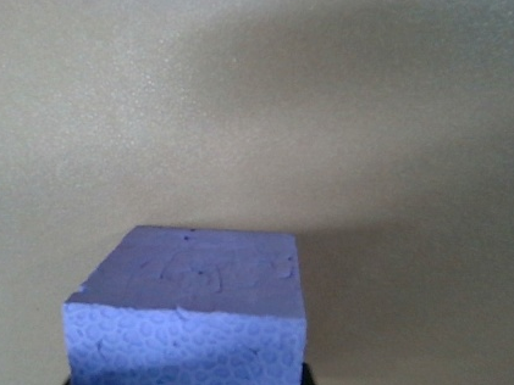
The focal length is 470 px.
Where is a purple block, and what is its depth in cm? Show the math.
Pixel: (186, 327)
Opposite edges: (69, 360), (300, 372)
Apparent size = sqrt((300 - 69)^2 + (372 - 360)^2) = 231 px
Actual size ≈ 5.8 cm
Depth = focal length * actual size / apparent size = 470 * 5.8 / 231 = 11.8 cm
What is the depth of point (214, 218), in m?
0.169
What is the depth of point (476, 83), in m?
0.144
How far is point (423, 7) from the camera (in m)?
0.140
